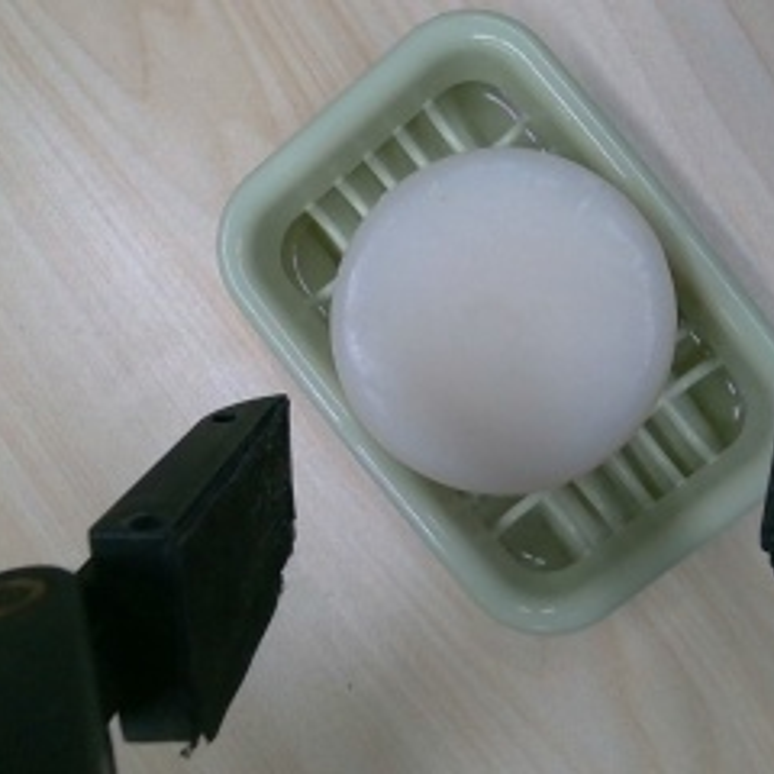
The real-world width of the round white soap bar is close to 2.4 inches.
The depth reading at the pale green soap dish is 5.8 inches.
